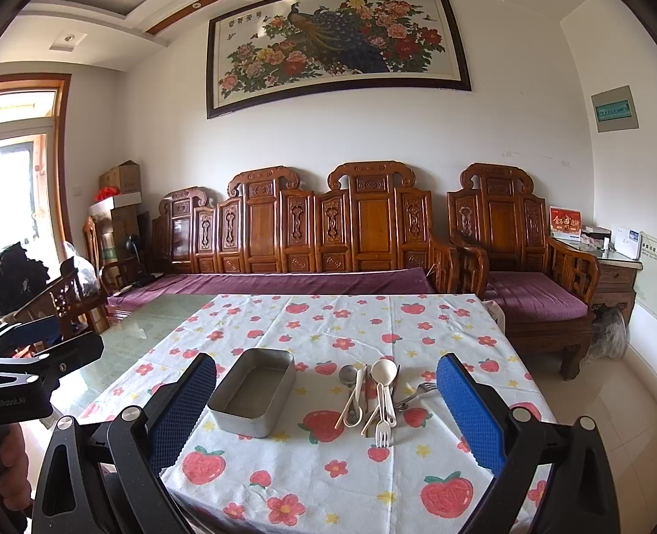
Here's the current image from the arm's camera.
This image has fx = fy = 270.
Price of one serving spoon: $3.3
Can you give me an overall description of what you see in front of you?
I see a living room with a table in front of me, covered by a white cloth with a strawberry and flower print, holding a grey rectangular container and a small pile of cutlery. Behind it are a carved wooden sofa and a matching armchair with purple cushions. A large framed picture of a peacock among flowers hangs on the wall above.
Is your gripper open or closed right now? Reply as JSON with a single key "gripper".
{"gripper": "open"}
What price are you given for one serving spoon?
One serving spoon is priced at $3.3.
I want to know how far the empty metal tin located at (253, 399) is from the camera. (Unit: inches) Just the number.
19.4
For the log: distance between the tablecloth located at (328, 490) and the spot at (109, 159) (inches)? Just the number.
122.4
how far away is the spot at (208, 276) from the camera in this shot
(Unit: inches) Just the number.
67.8
What's farther from the viewpoint: the tablecloth located at (328, 490) or the utensils located at (384, 407)?
utensils
